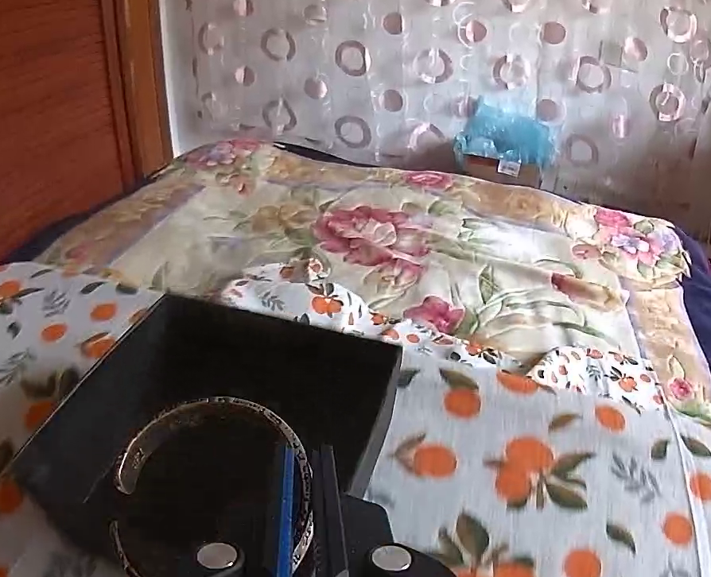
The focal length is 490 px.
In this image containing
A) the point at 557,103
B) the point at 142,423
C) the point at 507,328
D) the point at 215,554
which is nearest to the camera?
the point at 215,554

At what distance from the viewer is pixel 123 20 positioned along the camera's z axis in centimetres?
104.1

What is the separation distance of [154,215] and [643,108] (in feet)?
5.758

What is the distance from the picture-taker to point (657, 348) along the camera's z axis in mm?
773

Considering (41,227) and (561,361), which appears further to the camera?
(41,227)

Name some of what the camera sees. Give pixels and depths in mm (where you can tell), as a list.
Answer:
- open black box (227,377): 250 mm
- silver cuff bangle (179,440)

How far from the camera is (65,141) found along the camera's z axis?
98.2 centimetres

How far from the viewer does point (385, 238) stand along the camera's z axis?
1.040 meters

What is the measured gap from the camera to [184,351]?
251 millimetres

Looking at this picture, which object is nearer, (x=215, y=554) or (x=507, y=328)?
(x=215, y=554)

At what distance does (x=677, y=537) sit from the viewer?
0.191 meters

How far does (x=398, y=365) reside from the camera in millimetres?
213

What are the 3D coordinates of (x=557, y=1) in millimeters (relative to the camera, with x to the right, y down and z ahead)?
(783, -1093, 1508)

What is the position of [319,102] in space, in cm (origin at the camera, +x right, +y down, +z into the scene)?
(-13.7, -79.1, 197.0)

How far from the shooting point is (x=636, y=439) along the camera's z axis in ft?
0.805

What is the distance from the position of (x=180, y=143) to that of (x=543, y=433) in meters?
2.318

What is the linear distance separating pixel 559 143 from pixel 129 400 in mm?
1944

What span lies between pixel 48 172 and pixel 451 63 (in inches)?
58.40
